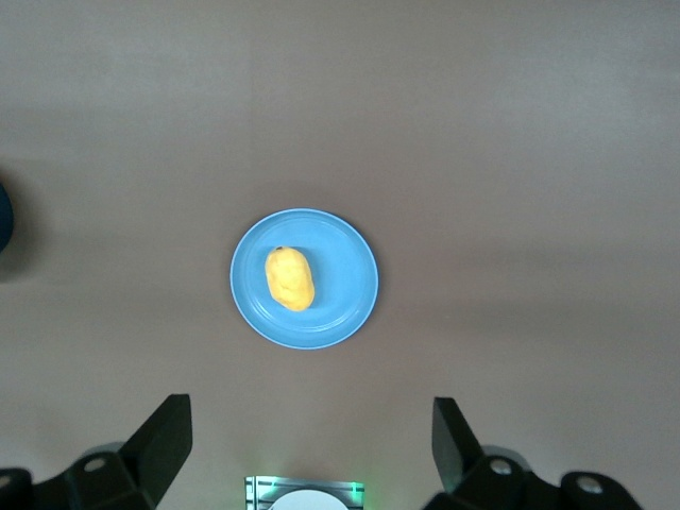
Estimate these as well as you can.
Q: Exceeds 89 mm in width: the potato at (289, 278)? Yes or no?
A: No.
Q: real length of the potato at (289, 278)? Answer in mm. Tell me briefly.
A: Based on the photo, the length of the potato at (289, 278) is estimated at 87 mm.
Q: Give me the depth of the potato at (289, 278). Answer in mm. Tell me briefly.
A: From the lens, the potato at (289, 278) is about 512 mm away.
